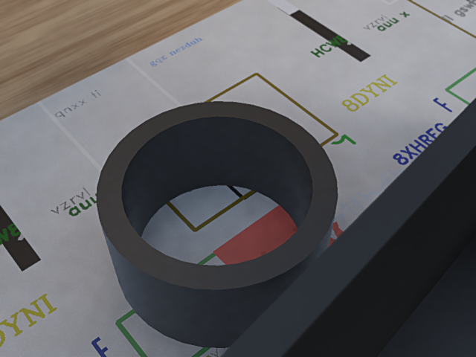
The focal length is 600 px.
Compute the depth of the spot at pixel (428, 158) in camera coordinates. 15.1 centimeters
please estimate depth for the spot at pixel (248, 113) 26.5 centimeters
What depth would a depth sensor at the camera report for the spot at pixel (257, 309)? 22.6 centimeters
